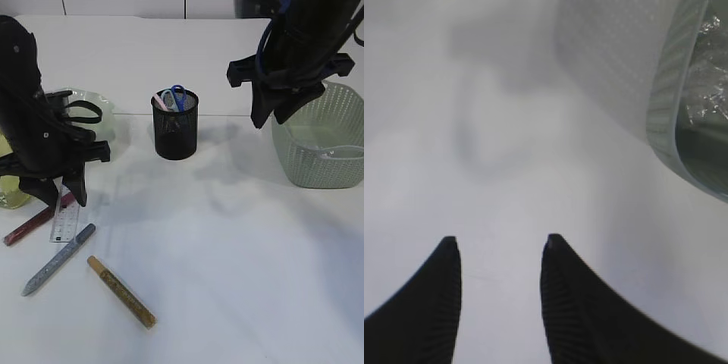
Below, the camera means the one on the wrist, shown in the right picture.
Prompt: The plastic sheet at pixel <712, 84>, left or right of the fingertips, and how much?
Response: The side-to-side move that centers the gripper on the plastic sheet at pixel <712, 84> is 14.2 cm right.

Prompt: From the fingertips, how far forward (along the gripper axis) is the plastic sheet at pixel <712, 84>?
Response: In the pointing direction, the distance still to close between the jaws and the plastic sheet at pixel <712, 84> is 14.1 cm.

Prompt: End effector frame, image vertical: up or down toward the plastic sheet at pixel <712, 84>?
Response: In the gripper's camera frame, the direction toward the plastic sheet at pixel <712, 84> is up.

